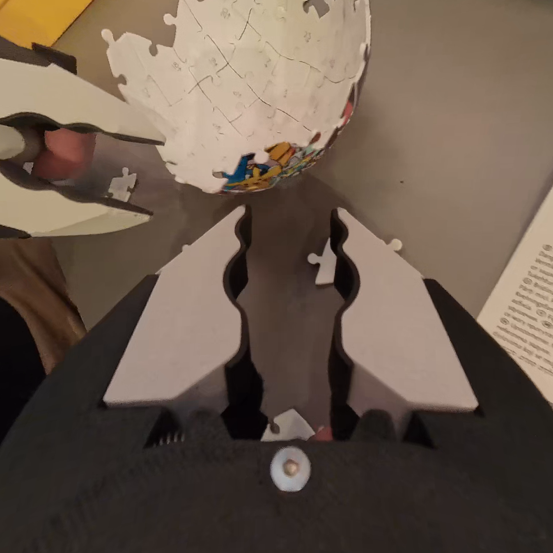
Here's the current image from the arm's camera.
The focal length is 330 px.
[request] So is the spot at <507, 496> further from the camera than 1 inch, would you say?
A. Yes
B. No
[reply] A.
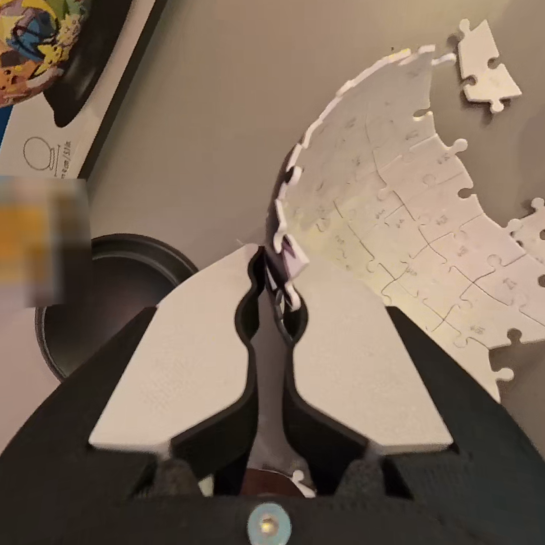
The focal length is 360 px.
[request] So is the spot at <210, 289> further from the camera than 7 inches, would you say?
A. Yes
B. No
[reply] B.
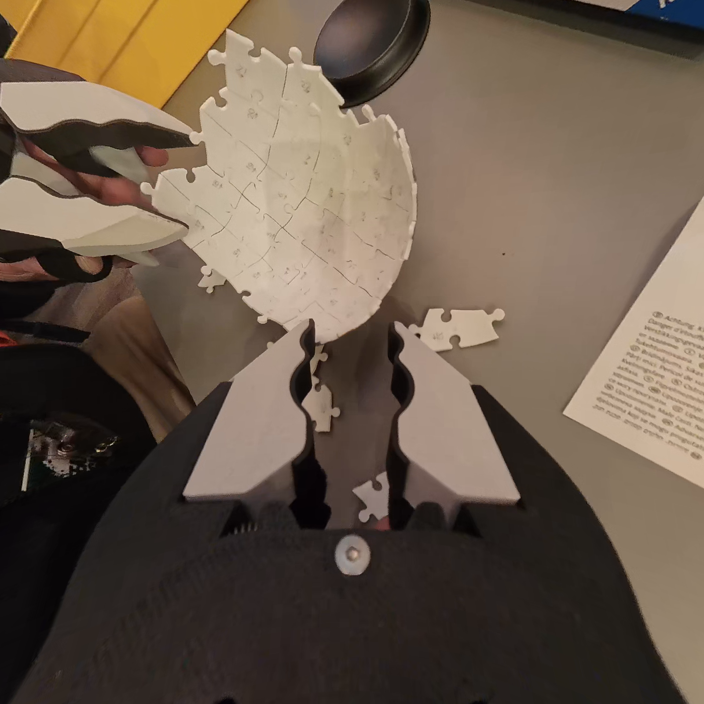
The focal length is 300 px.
[request] So is the spot at <393, 538> further from the camera than 3 inches, would you say?
A. Yes
B. No
[reply] B.
